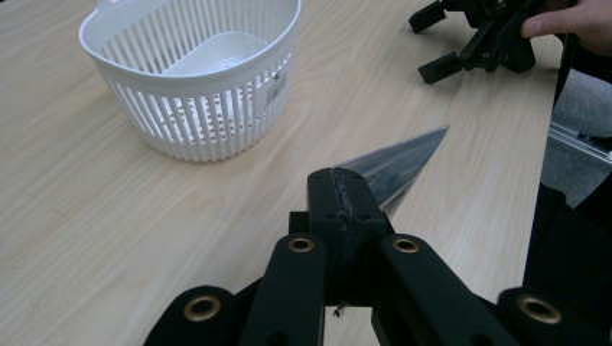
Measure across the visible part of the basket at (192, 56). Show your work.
Physical span ≈ 12.4 cm
Edge pixels: (106, 80), (286, 80)
Span in the image = 286 - 106 = 180 px
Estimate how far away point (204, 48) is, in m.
0.308
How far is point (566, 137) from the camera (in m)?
1.232
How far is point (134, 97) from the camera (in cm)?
20.1
